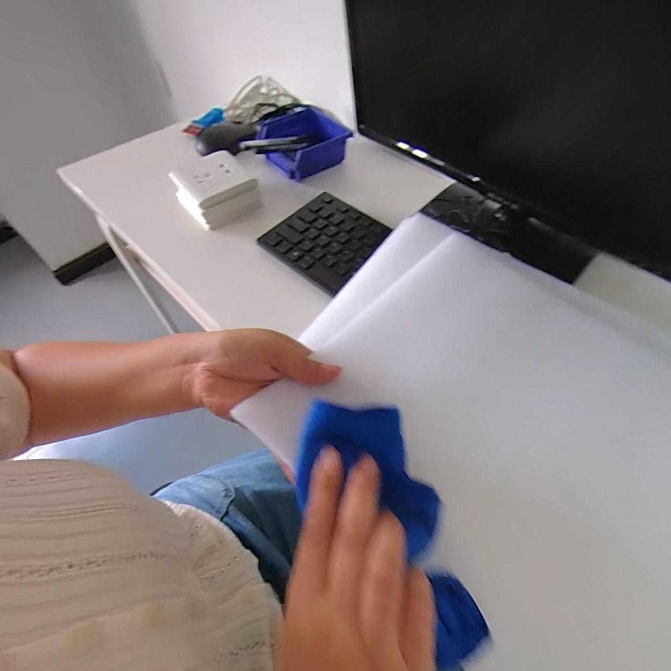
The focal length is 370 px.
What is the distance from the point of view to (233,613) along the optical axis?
0.324 meters

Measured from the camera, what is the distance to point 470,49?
48.6 cm

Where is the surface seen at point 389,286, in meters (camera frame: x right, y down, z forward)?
(0.050, -0.045, 0.337)

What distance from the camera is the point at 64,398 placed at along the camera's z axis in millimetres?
307

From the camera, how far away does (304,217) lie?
0.473 m

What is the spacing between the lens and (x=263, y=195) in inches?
20.30

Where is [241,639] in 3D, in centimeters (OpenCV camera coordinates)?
(-8.0, 26.1, 31.5)

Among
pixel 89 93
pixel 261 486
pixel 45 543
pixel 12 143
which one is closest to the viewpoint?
pixel 45 543

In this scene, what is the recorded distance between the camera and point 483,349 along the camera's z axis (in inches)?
12.12

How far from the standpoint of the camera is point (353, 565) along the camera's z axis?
0.193 m

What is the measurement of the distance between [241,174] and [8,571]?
44.6 centimetres

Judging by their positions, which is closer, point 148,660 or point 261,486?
point 148,660

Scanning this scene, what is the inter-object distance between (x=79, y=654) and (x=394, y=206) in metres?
0.542

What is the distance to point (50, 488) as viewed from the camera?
0.226m

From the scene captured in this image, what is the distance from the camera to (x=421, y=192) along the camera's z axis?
51.9 cm

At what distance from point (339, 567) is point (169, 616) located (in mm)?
116

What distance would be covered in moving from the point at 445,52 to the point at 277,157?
0.869 feet

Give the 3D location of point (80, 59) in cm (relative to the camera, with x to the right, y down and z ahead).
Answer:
(-39.9, -43.2, 57.6)

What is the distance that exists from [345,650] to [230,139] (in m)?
0.681

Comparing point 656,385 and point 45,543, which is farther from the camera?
point 656,385

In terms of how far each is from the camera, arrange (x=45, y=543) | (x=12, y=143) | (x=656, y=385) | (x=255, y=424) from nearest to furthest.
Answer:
(x=45, y=543) → (x=255, y=424) → (x=656, y=385) → (x=12, y=143)

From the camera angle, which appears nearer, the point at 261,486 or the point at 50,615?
the point at 50,615

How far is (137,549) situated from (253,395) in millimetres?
119
